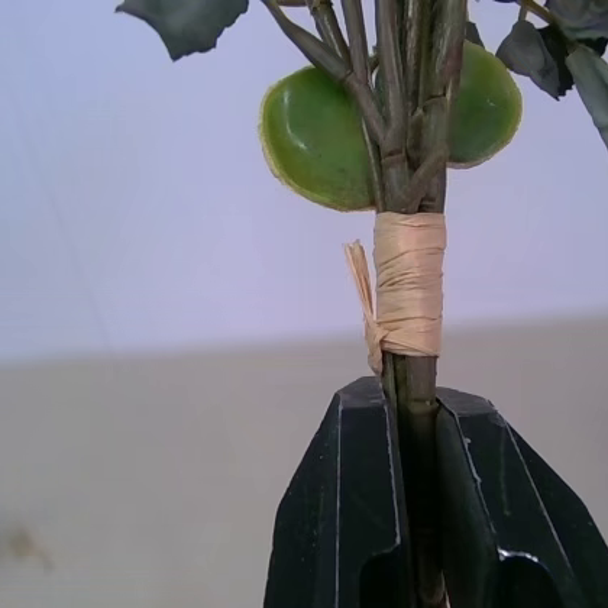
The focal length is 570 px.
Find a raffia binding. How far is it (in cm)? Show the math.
Location: (407, 283)
Endpoints: (389, 212), (420, 355)
Size in pixels = sqrt((420 - 389)^2 + (355 - 212)^2) = 146 px
Actual size: about 2.3 cm
Depth = focal length * actual size / size in pixels = 570 * 2.3 / 146 = 9.0 cm
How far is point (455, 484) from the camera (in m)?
0.07
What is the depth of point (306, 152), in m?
0.09
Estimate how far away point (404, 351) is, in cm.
8.8
